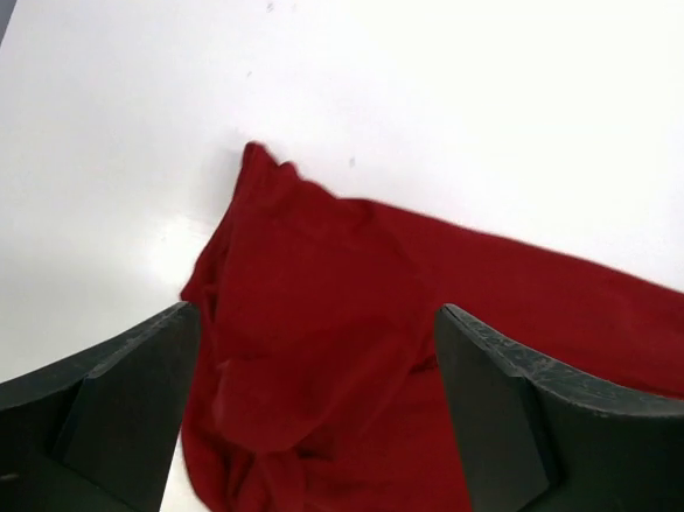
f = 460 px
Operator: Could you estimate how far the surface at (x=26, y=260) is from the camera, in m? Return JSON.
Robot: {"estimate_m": 0.325}
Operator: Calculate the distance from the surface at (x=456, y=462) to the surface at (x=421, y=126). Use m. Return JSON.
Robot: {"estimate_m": 0.264}
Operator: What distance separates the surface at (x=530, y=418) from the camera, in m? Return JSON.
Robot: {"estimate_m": 0.078}
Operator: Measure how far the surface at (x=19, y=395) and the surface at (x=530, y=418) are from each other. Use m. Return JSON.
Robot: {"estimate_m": 0.086}
